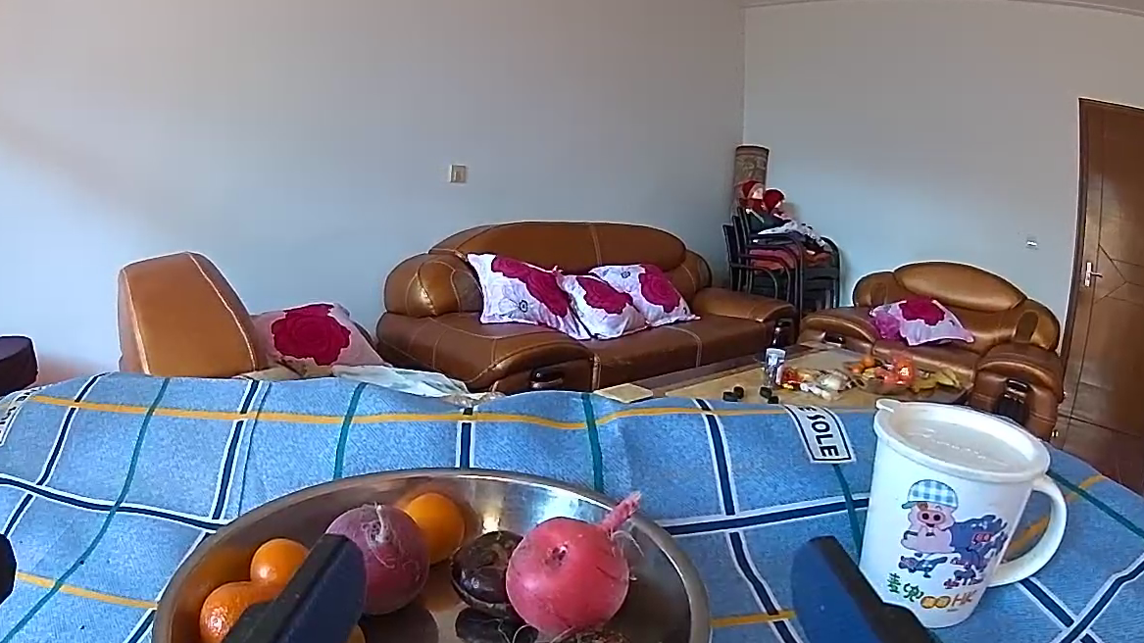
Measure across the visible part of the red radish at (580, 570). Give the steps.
Actual span ≈ 4.7 cm
Edges: (564, 517), (598, 625)
Span in the image = sqrt((598 - 564)^2 + (625 - 517)^2) = 113 px
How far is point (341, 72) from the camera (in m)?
2.307
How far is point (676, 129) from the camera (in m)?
3.855
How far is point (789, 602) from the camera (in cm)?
28.6
